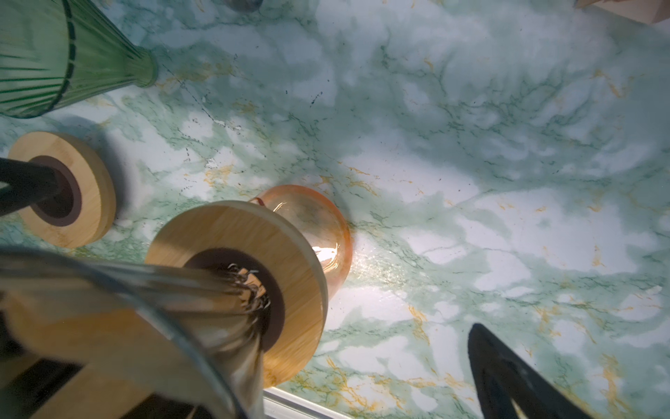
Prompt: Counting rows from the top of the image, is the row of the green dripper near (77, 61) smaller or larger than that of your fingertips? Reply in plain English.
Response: The row number is smaller for the green dripper near (77, 61).

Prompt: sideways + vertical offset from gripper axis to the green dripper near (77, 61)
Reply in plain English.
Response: The alignment correction needed for the green dripper near (77, 61) in the tool frame is 15.3 centimeters left and 9.5 centimeters up.

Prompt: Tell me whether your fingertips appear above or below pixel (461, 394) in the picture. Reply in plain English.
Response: The fingertips appear above pixel (461, 394) in the picture.

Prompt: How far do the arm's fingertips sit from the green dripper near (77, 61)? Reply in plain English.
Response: The distance separating the green dripper near (77, 61) from the fingertips is 20.1 centimeters.

